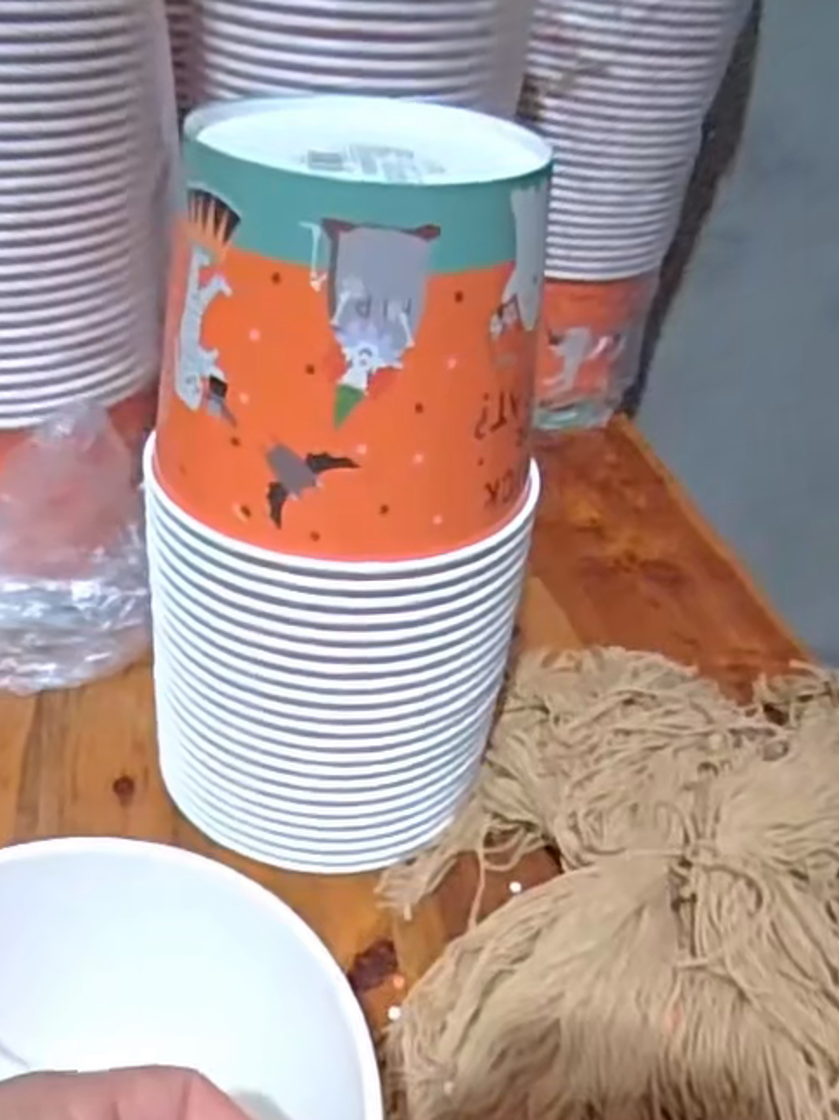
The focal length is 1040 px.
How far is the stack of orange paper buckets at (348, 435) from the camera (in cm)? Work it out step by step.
Edge pixels: (348, 94), (319, 872)
Physical size ~ 33.2 cm
Size in pixels = sqrt((348 - 319)**2 + (872 - 94)**2) = 779 px
Distance = focal length * physical size / size in pixels = 1040 * 33.2 / 779 = 44.3 cm
